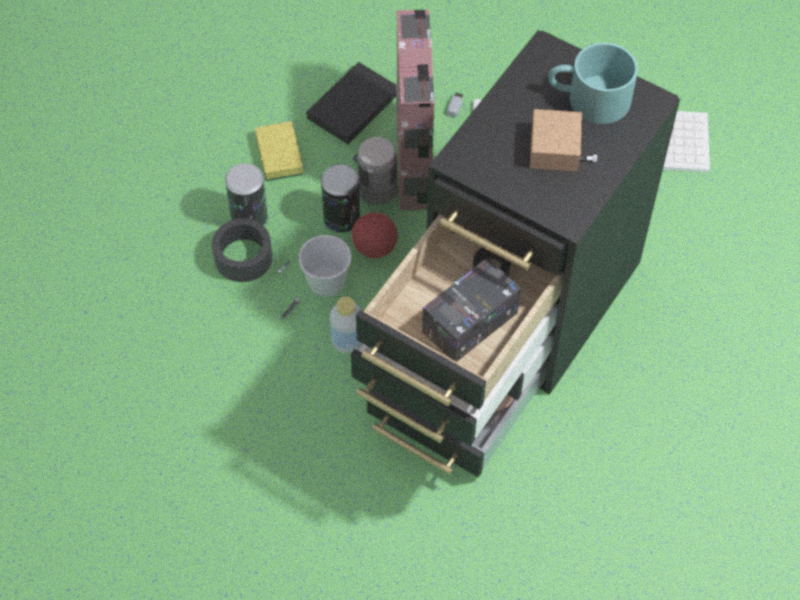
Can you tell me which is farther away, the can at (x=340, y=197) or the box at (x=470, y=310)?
can
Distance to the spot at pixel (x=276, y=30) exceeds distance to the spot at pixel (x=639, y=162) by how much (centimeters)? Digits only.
70
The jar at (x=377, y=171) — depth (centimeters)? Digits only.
269
